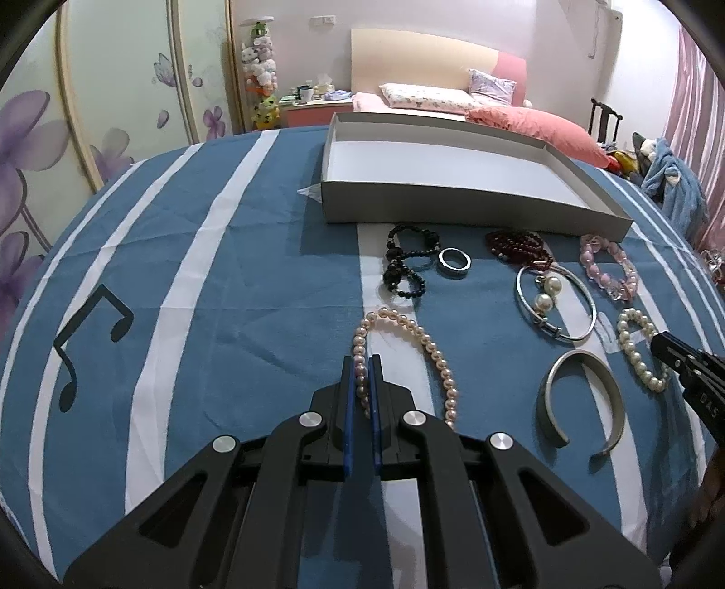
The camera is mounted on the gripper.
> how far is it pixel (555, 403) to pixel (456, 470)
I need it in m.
0.104 m
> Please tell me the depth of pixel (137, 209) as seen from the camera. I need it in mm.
228 mm
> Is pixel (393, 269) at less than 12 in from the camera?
Yes
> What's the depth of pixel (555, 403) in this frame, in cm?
11.3 cm
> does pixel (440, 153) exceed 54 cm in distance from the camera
No
